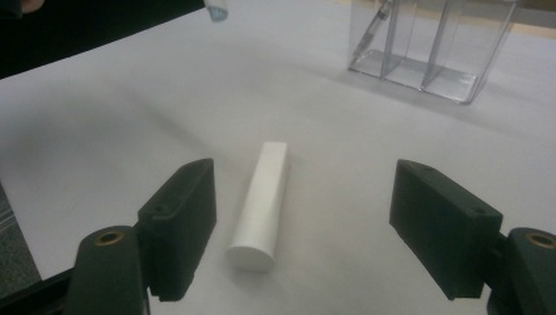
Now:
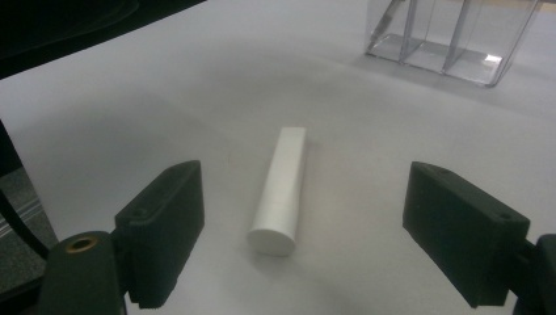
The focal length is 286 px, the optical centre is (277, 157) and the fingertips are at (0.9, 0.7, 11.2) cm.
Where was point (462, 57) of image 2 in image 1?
[440, 74]
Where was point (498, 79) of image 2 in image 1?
[473, 96]
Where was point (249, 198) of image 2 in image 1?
[230, 213]
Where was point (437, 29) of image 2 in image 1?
[416, 46]
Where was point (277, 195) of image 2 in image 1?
[257, 211]
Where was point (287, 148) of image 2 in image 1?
[269, 164]
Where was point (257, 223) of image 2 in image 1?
[236, 240]
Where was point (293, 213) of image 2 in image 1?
[272, 229]
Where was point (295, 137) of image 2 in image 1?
[277, 152]
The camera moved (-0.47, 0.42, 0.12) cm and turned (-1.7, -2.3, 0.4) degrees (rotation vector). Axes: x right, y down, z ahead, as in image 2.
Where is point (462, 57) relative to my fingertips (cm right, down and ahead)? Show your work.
Match in image 1: (440, 74)
Lens distortion: small
Corrected for the turn = (440, 74) rotated by (1.7, 2.3, -0.4) degrees = (457, 61)
Disparity in x = 457 - 462 = -5 px, too small to triangulate
Depth by eye ≈ 24.3 cm
Right of the camera ≈ 15.9 cm
Down from the camera ≈ -8.6 cm
Offset = (right, down, depth) - fingertips = (15.9, -8.6, 24.3) - (0.9, 0.7, 11.2) = (15.0, -9.3, 13.1) cm
Between the fingers? no
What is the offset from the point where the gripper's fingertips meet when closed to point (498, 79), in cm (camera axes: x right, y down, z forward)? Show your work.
Match in image 1: (473, 96)
Lens distortion: small
Corrected for the turn = (473, 96) rotated by (1.7, 2.3, -0.4) degrees = (491, 84)
Disparity in x = 491 - 498 = -7 px, too small to triangulate
Depth by eye ≈ 24.0 cm
Right of the camera ≈ 18.8 cm
Down from the camera ≈ -6.6 cm
Offset = (right, down, depth) - fingertips = (18.8, -6.6, 24.0) - (0.9, 0.7, 11.2) = (17.9, -7.3, 12.8) cm
Between the fingers? no
